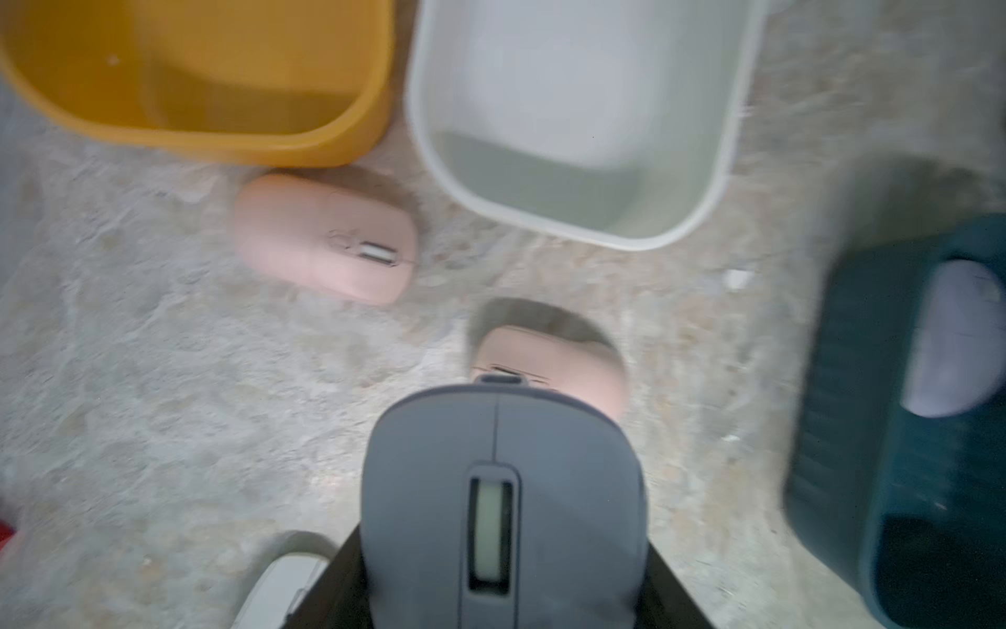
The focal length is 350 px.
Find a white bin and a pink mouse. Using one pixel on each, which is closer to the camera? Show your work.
White bin: at (574, 103), depth ≈ 23.1 cm
Pink mouse: at (319, 237), depth ≈ 18.7 cm
Depths: 18.7 < 23.1
Closer: pink mouse
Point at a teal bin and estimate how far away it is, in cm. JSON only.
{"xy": [882, 481], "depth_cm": 20.8}
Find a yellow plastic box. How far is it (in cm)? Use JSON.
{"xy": [246, 82], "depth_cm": 20.8}
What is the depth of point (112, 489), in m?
0.218
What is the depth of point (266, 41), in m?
0.207
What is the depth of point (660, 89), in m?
0.237
